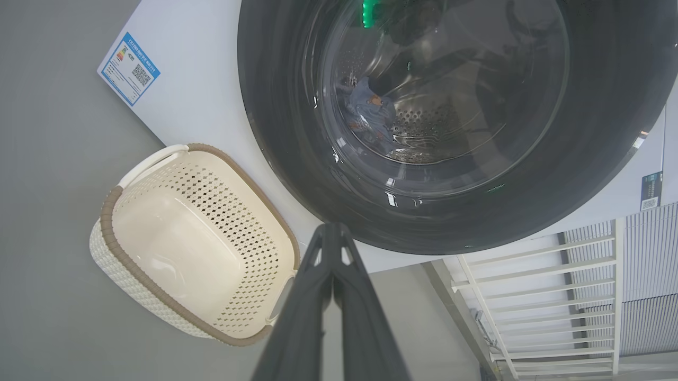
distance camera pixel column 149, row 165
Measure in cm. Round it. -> 32 centimetres
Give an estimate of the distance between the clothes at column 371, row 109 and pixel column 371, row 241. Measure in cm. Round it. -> 22 centimetres
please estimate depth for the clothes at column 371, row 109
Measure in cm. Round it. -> 44 centimetres
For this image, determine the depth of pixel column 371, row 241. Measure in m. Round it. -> 0.43 metres
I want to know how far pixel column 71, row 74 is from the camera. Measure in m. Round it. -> 0.39 metres
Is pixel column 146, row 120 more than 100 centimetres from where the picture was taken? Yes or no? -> No
